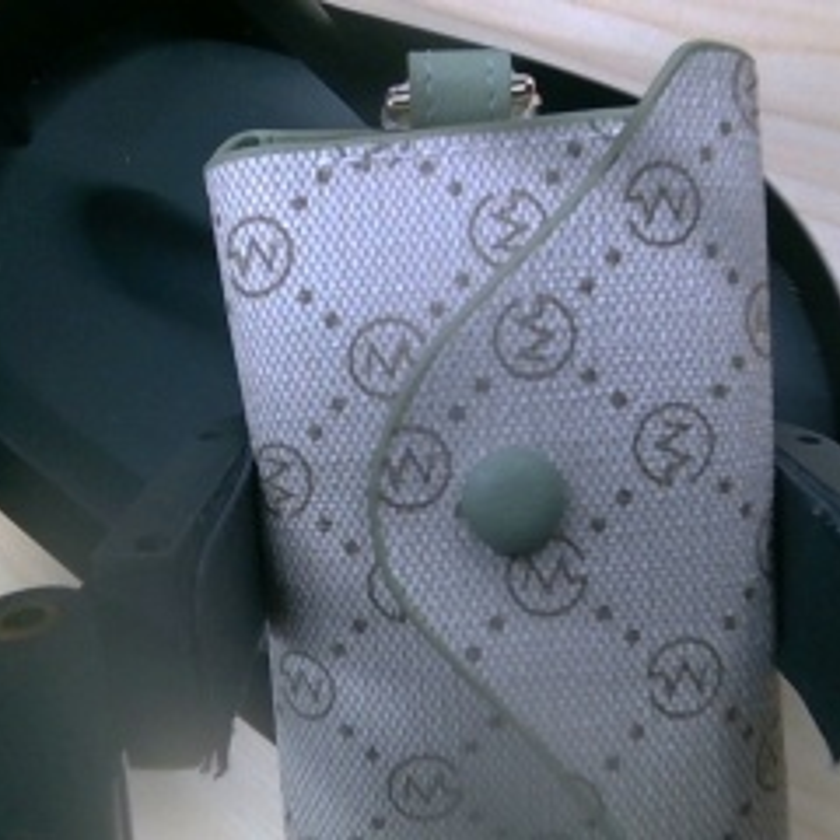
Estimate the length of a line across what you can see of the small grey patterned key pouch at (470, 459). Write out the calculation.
True size: about 5.4 cm
Edges: (260, 475), (766, 438)
Size in pixels = sqrt((766 - 260)^2 + (475 - 438)^2) = 507 px
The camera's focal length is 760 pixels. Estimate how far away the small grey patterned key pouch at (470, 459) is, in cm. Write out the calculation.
Depth = focal length * true size / size in pixels = 760 * 5.4 / 507 = 8.1 cm
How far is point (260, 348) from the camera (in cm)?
8.0
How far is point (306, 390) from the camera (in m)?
0.079
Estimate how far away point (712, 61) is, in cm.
7.3
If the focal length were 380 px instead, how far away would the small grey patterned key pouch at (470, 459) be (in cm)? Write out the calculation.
Depth = focal length * true size / size in pixels = 380 * 5.4 / 507 = 4.0 cm
